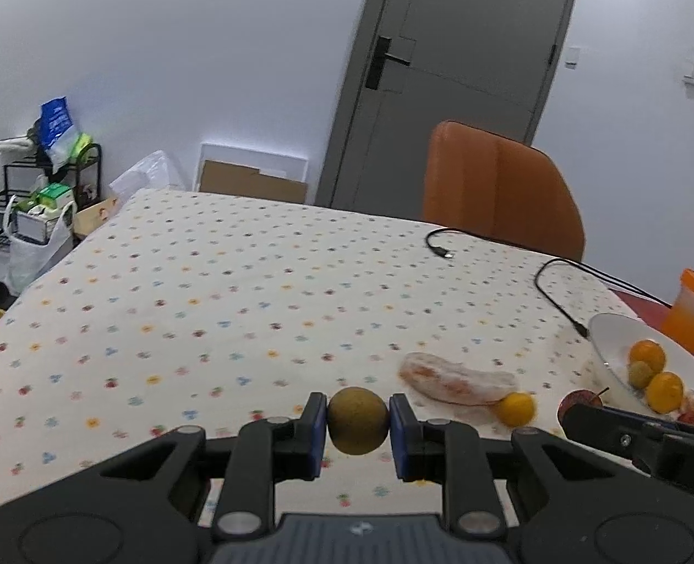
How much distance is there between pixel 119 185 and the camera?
1.394 meters

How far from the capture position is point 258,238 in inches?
16.53

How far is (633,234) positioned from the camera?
1065 millimetres

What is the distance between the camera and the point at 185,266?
34.0cm

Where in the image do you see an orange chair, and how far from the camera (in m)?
[501, 191], 0.772 m

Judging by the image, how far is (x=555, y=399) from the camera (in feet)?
0.936

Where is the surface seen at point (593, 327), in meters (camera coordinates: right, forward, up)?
(0.236, 0.341, -0.040)

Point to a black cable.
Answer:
(537,282)

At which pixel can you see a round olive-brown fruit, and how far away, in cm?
(357, 421), 12.9 cm

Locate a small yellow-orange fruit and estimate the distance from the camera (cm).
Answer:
[516,408], 24.9 cm

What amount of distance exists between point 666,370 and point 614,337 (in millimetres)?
87

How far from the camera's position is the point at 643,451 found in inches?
4.63

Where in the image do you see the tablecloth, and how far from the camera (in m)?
(198, 297), 0.306 m

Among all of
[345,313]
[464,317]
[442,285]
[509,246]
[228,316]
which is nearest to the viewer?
[228,316]

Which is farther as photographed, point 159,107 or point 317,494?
point 159,107

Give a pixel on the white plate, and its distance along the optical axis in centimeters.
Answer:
(607,333), 36.0 centimeters

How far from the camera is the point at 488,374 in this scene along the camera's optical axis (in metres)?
0.281

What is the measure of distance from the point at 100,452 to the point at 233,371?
101mm

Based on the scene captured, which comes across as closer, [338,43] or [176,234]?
[176,234]

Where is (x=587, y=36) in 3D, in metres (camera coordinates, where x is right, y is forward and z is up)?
(0.995, 1.279, 1.063)

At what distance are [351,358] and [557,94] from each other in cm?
178.0

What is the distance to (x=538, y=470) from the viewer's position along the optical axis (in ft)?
0.235

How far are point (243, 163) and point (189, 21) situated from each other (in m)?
0.679
